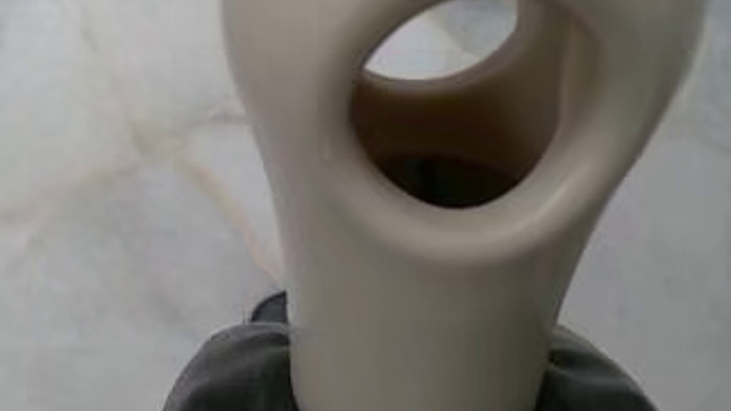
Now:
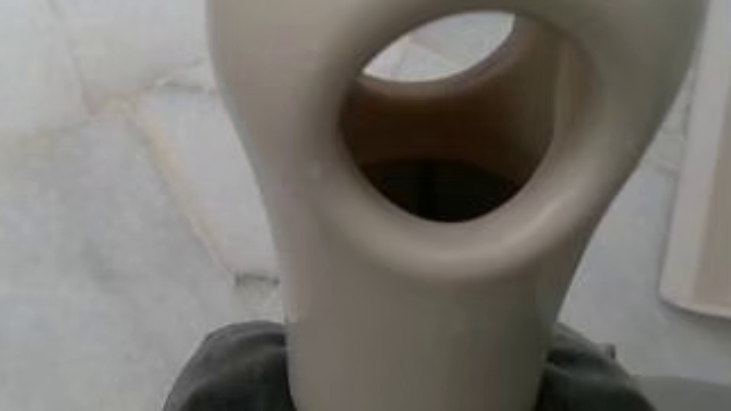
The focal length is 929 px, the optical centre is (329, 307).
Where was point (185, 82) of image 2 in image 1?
[234, 113]
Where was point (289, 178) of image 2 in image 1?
moved
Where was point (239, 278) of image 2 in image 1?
hidden
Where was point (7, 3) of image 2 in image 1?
[48, 51]
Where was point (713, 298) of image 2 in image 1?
out of view
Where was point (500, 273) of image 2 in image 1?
moved
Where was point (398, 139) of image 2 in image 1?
on the gripper
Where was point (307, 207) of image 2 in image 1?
moved
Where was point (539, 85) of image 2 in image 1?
on the gripper
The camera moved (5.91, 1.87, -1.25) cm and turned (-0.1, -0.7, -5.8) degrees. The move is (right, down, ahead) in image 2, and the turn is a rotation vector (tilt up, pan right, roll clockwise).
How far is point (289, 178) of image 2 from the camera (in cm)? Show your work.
Same point in image 1: it moved, so can't triangulate
Depth ~ 6.1 cm
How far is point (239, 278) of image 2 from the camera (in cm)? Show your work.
Same point in image 1: hidden, so can't triangulate
Depth ~ 65.4 cm
